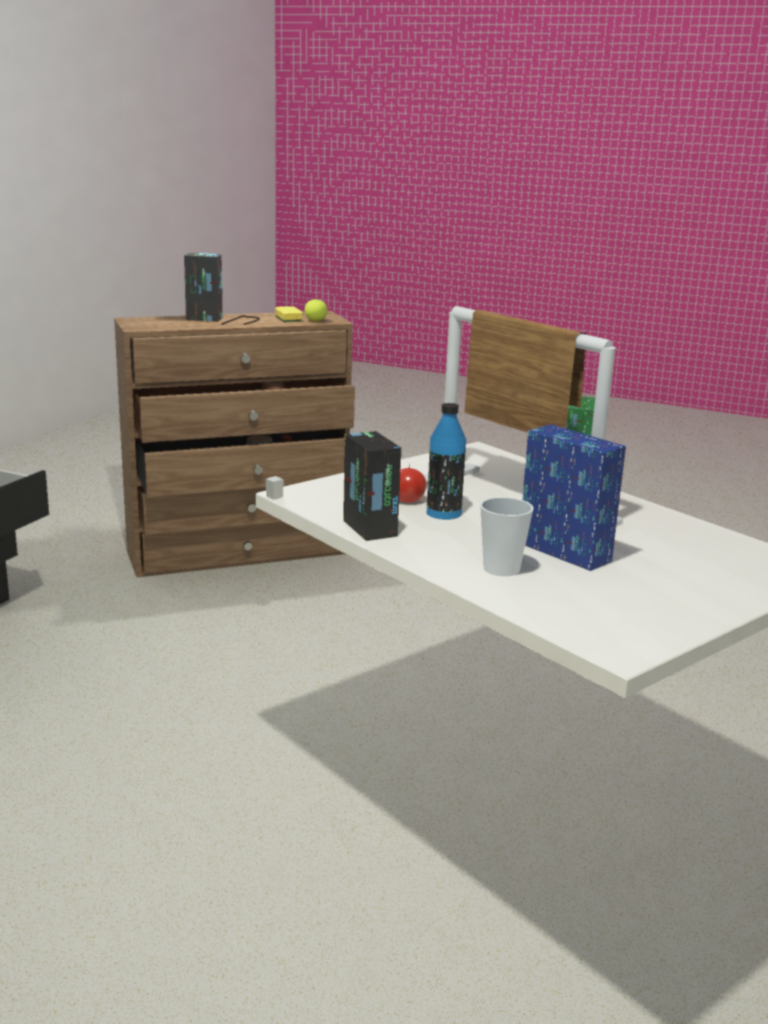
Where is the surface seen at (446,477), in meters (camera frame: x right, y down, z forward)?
(0.110, -0.061, 1.894)

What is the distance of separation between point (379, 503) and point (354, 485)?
61 millimetres

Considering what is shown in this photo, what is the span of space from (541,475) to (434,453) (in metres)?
0.218

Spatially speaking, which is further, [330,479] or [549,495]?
[330,479]

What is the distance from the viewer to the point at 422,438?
180.12 inches

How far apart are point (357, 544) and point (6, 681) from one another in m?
1.212

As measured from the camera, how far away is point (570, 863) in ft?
6.662

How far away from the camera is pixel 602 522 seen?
5.619 ft

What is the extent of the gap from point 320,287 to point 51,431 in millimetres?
1926

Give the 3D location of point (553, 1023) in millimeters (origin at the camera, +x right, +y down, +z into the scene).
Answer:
(264, 796, 1674)

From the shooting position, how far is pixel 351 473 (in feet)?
6.026

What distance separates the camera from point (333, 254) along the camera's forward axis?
574.6 cm

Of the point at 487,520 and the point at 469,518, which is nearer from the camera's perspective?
the point at 487,520

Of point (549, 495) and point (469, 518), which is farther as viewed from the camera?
point (469, 518)

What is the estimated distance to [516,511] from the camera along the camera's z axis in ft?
5.654

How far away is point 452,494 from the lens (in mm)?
1907

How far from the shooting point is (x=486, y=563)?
67.18 inches
